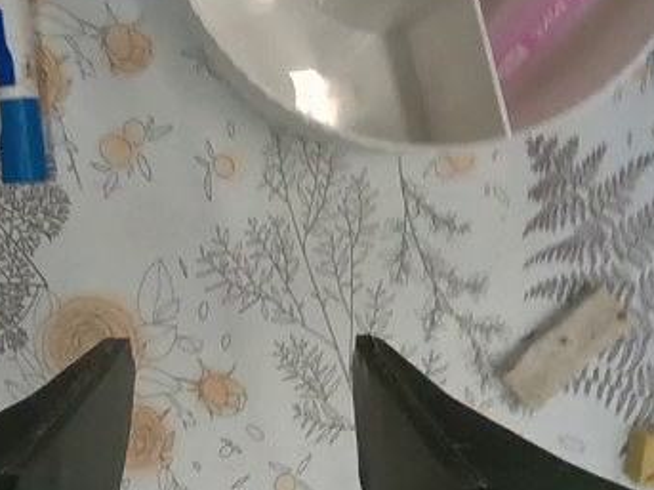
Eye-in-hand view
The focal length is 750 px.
1. how far away is the point at 346,227 from the camera in this shot
29.9 cm
2. Depth estimate for the point at 542,229, please.
31.1 cm
3. Given 68 cm, is the point at 176,220 nearer the camera than that?
Yes
4. please estimate depth for the point at 292,151
29.3 cm
5. Say whether the point at 283,197 is located less than 23 cm from the camera that shot this.
No
6. Work out how far the point at 452,203 is from the camera's viewpoint.
30.4 cm
7. Roughly how far is the point at 527,279 from the point at 542,229 in the actual scene?
2.1 cm
8. What is the depth value of the point at 527,279?
31.2 cm
